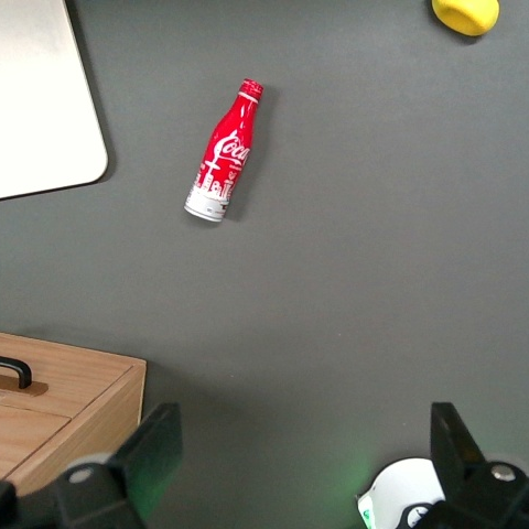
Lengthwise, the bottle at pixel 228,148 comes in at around 0.190 meters.
